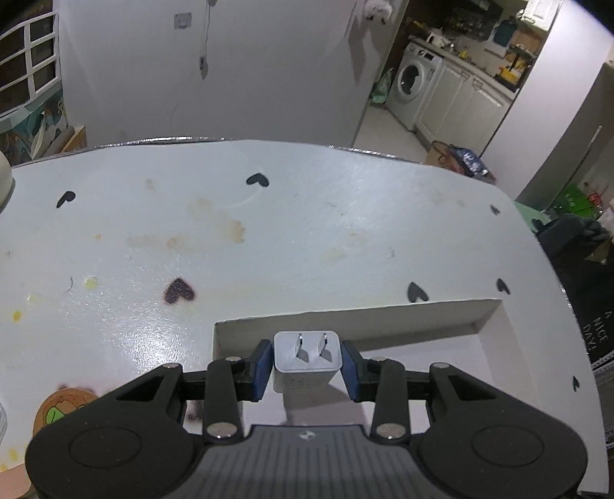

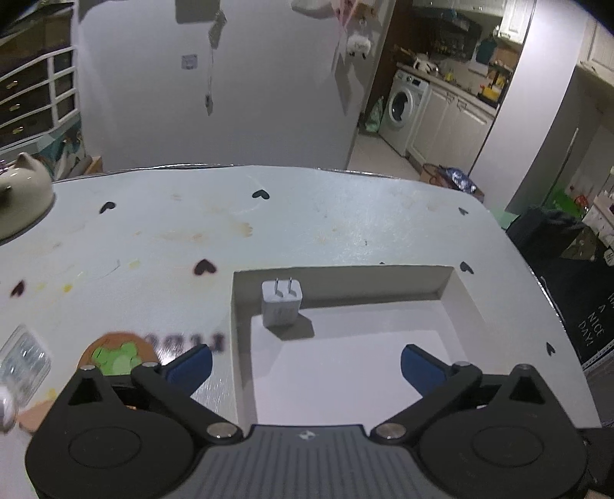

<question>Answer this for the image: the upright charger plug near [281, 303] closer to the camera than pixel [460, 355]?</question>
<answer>Yes.</answer>
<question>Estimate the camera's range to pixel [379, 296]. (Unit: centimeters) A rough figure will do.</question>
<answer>34</answer>
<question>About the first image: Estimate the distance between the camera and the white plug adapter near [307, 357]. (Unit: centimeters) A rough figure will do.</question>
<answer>13</answer>
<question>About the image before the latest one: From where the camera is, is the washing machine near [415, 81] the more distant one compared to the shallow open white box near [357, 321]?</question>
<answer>Yes.</answer>
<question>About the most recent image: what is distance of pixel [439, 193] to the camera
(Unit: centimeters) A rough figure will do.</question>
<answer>56</answer>
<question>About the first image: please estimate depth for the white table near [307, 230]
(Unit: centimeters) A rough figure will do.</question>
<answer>30</answer>
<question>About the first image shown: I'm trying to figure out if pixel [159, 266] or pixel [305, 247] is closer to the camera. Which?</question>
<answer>pixel [159, 266]</answer>
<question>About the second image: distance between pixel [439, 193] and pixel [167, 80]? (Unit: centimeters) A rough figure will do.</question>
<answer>96</answer>
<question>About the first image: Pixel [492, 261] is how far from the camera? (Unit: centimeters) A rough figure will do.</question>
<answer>35</answer>
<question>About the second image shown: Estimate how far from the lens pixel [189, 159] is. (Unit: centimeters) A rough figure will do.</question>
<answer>101</answer>
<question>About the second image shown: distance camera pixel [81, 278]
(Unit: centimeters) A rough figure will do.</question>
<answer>28</answer>
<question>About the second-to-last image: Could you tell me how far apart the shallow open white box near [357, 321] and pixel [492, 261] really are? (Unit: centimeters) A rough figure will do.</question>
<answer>27</answer>
